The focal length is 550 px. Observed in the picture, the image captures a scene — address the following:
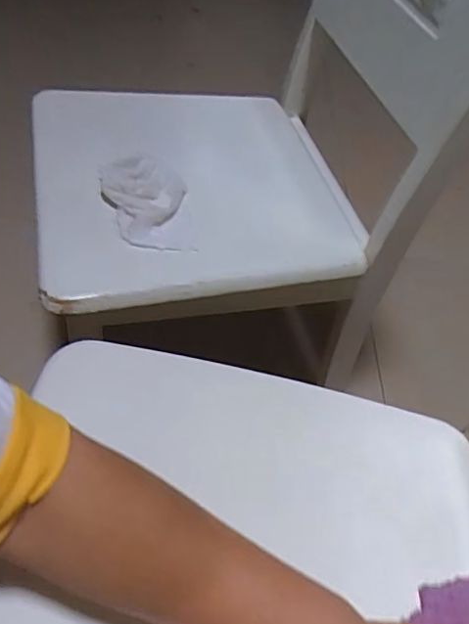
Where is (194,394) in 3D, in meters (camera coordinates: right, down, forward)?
(-0.038, 0.078, 0.512)

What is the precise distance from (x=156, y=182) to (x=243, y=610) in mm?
521

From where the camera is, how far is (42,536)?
0.955 feet

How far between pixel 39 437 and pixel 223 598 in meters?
0.14

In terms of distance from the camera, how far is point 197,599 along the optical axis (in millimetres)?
300

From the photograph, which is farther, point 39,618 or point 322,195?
point 322,195

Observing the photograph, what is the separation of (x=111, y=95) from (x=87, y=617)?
28.99 inches

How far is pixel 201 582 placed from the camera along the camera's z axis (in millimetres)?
301

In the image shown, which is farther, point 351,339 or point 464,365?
point 464,365

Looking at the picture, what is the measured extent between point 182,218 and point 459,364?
0.83 metres

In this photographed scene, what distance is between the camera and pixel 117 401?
1.677 feet

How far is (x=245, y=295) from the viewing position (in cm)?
64.0

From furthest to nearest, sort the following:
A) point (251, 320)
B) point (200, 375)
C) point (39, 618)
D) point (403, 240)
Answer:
1. point (251, 320)
2. point (403, 240)
3. point (200, 375)
4. point (39, 618)

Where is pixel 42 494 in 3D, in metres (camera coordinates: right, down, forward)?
(-0.102, 0.097, 0.279)

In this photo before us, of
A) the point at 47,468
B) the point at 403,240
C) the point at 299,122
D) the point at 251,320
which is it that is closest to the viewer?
the point at 47,468

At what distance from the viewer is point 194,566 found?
0.981 feet

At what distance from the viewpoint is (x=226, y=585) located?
30.4cm

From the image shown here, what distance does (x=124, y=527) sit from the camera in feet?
0.95

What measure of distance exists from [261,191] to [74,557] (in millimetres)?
539

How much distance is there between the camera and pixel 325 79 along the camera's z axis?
83.1 cm

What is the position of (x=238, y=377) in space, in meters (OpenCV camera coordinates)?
(0.003, 0.062, 0.521)

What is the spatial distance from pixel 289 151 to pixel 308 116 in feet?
0.64

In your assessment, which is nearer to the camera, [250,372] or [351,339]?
[250,372]
